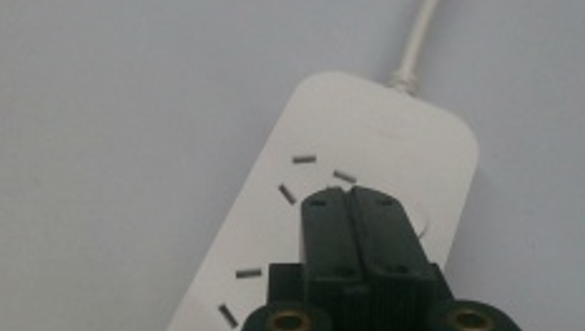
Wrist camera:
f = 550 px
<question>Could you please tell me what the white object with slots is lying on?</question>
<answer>A plain, pale grey surface</answer>
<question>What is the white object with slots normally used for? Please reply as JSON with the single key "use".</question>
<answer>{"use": "supplying electricity to several plugged-in devices"}</answer>
<question>What's the range from the camera to point (317, 224)? Answer in a sentence.</question>
<answer>The distance from the camera to point (317, 224) is 3.9 inches.</answer>
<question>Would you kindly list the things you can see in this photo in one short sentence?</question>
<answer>There is a white power strip with a pale cable, and a black gripper in front of it.</answer>
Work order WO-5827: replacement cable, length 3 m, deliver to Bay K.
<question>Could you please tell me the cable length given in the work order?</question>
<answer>3 m</answer>
<question>How far does the camera sit from the power strip at pixel (347, 166)? Answer in a sentence.</question>
<answer>The power strip at pixel (347, 166) lies at roughly 7.0 inches from the camera.</answer>
<question>Compute the depth of point (531, 229) in camera coordinates. Answer in a sentence.</question>
<answer>From the look of it, point (531, 229) is 8.2 inches from the camera.</answer>
<question>What is the distance between the camera and point (340, 56)? Answer in a sentence.</question>
<answer>Point (340, 56) lies at roughly 9.4 inches from the camera.</answer>
